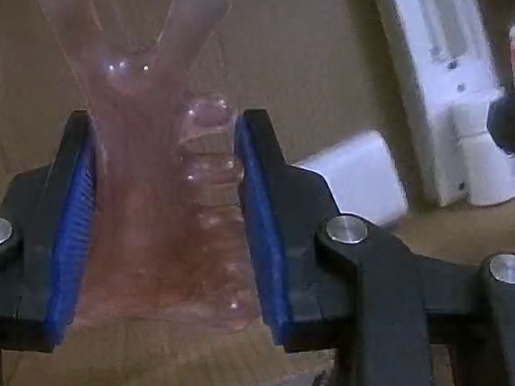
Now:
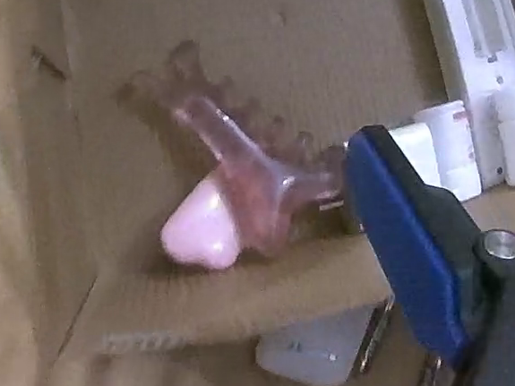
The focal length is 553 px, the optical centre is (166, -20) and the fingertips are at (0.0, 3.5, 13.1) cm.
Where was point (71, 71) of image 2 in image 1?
out of view
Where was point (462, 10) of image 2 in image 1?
[419, 10]
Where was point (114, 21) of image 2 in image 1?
[35, 45]
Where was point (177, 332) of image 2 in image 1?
out of view
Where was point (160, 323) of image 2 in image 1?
out of view
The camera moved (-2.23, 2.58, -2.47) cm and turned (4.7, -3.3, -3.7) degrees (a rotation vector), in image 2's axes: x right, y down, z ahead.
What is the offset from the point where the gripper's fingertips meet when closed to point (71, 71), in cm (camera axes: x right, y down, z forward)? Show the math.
In image 1: out of view, so can't triangulate
Depth ≈ 25.8 cm
Right of the camera ≈ -4.6 cm
Down from the camera ≈ 4.3 cm
From the fingertips = (right, down, depth) - fingertips = (-4.6, 4.3, 25.8) - (0.0, 3.5, 13.1) = (-4.6, 0.8, 12.7) cm
Between the fingers? no
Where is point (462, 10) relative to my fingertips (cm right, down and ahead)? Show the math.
In image 1: (419, 10)
Lens distortion: significant, but it mostly cancels in the depth
With the camera's turn undone = (419, 10) rotated by (-4.7, 3.3, 3.7) degrees = (457, 75)
Disparity in y = 75 - 10 = 65 px
Pixels from centre = 75 - (-20) = 95 px
Depth = (focal length · move down - pixels from centre · move ahead) / disparity = (553 · 2.58 - 95 · (-2.47)) / 65 = (1426.74 - (-234.65)) / 65 = 1661.39 / 65 = 25.6 cm
Right of the camera ≈ 15.3 cm
Down from the camera ≈ 1.5 cm
From the fingertips = (right, down, depth) - fingertips = (15.3, 1.5, 25.6) - (0.0, 3.5, 13.1) = (15.3, -2.0, 12.5) cm
Between the fingers? no
